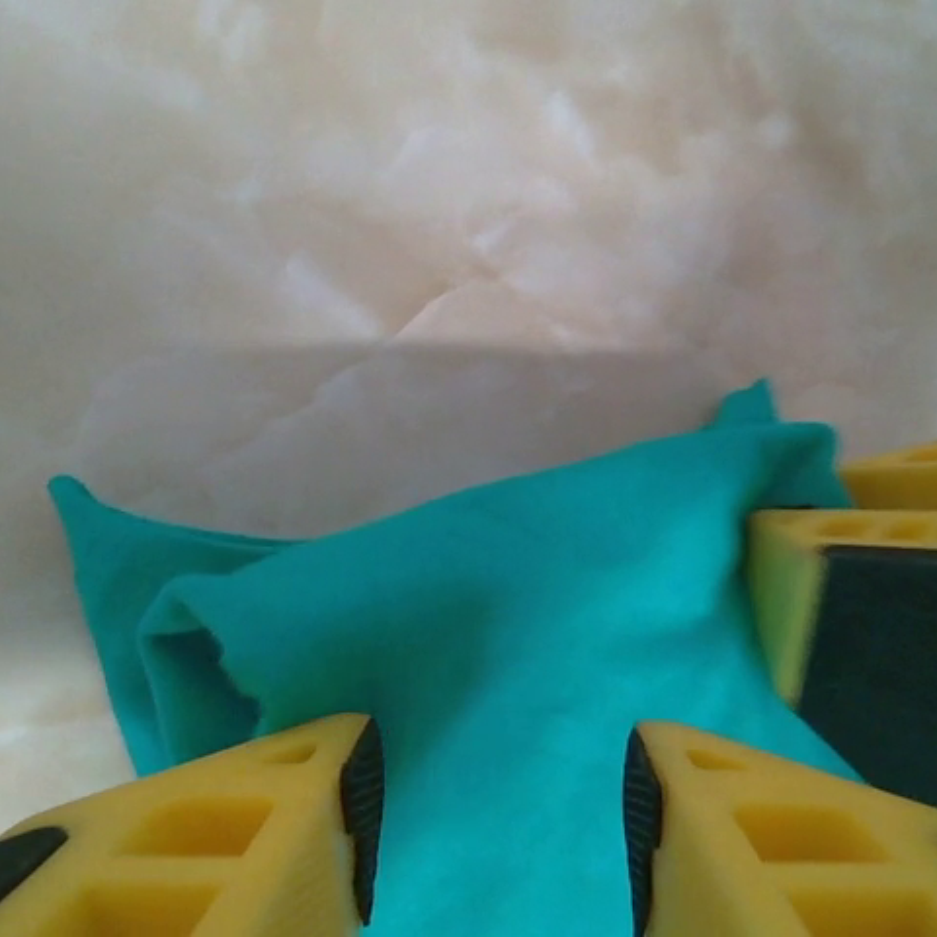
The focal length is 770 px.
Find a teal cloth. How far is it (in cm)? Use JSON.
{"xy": [582, 574], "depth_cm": 15.2}
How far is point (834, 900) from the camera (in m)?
0.06
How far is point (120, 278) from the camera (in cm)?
14.3
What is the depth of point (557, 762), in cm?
15.0
